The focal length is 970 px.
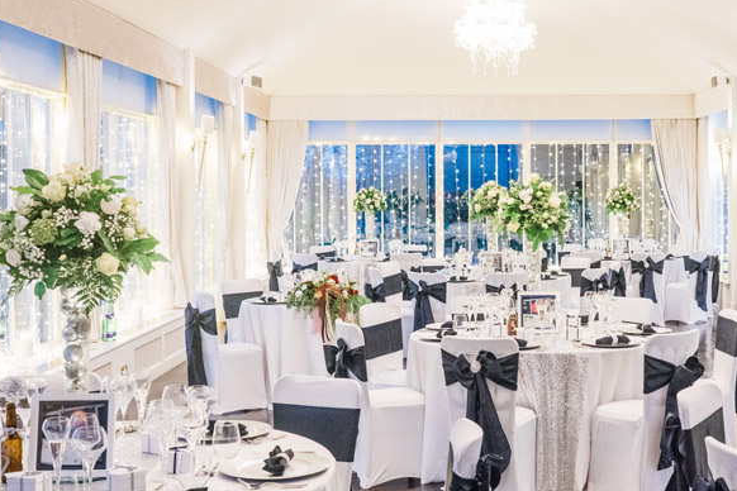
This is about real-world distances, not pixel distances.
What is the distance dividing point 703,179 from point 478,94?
3.90 meters

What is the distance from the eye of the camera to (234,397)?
7778 mm

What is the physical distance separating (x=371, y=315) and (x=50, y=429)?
3.69 meters

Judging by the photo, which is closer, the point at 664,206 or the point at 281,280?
the point at 281,280

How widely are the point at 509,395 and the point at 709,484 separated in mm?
2179

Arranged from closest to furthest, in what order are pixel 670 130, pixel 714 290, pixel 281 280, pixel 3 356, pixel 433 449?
pixel 433 449, pixel 3 356, pixel 281 280, pixel 714 290, pixel 670 130

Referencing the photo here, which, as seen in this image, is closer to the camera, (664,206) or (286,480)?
(286,480)

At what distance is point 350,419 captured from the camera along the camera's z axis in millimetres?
3964

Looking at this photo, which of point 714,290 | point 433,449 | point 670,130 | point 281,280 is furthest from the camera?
point 670,130

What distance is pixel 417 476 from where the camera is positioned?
229 inches

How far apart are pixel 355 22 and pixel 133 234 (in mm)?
10664

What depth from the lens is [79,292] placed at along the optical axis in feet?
12.3

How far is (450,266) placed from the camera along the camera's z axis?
39.4 ft

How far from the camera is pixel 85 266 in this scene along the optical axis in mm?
3695

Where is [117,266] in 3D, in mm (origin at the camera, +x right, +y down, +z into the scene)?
(-939, 78, 3667)

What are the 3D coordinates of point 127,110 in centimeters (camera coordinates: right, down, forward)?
(-237, -133, 963)

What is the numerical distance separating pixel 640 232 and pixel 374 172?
463 cm

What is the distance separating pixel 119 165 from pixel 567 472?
5.91m

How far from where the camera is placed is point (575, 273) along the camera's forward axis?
438 inches

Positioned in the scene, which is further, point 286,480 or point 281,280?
point 281,280

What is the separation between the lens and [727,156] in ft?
45.1

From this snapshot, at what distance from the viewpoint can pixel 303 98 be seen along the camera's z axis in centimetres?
1597

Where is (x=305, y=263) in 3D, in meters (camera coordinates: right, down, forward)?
(-0.85, 0.25, 13.24)
